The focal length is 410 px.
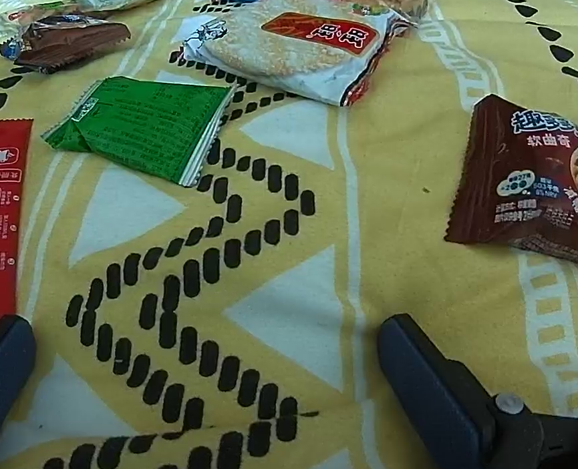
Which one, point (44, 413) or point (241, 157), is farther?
point (241, 157)

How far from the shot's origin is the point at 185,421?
0.082m

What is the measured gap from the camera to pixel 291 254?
0.110 m

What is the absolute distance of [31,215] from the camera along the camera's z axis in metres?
0.116

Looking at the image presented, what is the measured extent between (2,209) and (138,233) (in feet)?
0.178

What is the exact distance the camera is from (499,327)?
0.098 meters

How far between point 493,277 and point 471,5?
0.671ft

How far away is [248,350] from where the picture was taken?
9.4cm

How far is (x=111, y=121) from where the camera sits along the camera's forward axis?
0.433 feet

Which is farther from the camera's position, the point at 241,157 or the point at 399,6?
the point at 399,6

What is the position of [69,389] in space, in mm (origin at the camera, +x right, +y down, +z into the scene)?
(-50, 39, 83)

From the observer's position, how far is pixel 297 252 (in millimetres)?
111

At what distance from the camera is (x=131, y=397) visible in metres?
0.084

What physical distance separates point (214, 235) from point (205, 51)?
0.092 m

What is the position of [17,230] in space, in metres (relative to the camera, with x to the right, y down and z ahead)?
(-0.087, 0.000, 0.112)

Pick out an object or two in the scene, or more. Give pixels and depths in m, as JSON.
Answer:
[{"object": "rice cracker packet", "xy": [296, 46], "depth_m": 0.151}, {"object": "brown cookie packet", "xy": [556, 189], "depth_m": 0.108}, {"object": "dark brown packet", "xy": [69, 36], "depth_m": 0.172}, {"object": "green packet", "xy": [143, 129], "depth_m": 0.132}]

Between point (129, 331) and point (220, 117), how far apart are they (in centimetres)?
8.1

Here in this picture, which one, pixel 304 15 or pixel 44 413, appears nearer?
pixel 44 413
